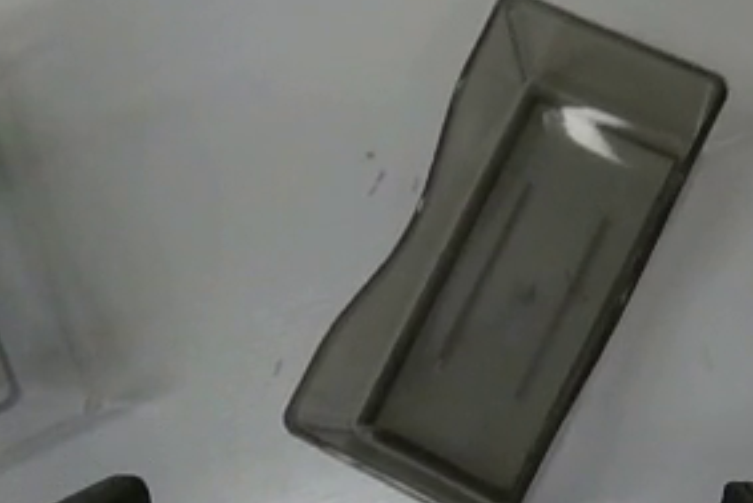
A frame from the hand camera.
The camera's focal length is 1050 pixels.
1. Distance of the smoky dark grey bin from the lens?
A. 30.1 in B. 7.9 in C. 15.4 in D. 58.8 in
C
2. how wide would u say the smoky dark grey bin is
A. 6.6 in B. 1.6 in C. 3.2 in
C
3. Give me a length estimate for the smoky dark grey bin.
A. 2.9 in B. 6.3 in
B
